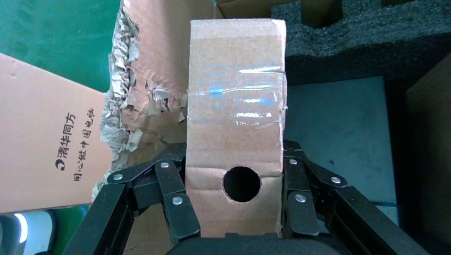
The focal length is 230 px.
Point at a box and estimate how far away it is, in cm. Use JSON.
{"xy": [55, 159], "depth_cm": 76.0}
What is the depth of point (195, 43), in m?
0.13
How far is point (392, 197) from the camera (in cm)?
27.0
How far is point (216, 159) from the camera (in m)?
0.12
